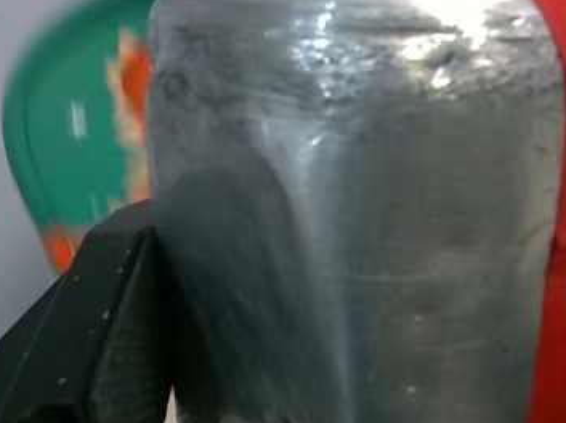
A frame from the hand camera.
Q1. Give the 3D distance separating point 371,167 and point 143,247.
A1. about 33 millimeters

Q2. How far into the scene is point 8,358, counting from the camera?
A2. about 65 millimeters

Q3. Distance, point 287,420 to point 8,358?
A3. about 29 millimeters

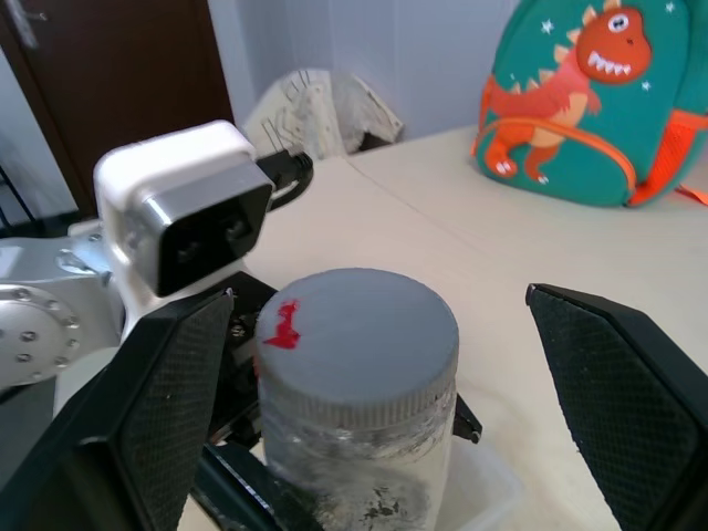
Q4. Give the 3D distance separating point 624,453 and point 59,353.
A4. about 216 millimeters

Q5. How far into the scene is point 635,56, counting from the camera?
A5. about 451 millimeters

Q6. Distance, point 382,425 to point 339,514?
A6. about 37 millimeters

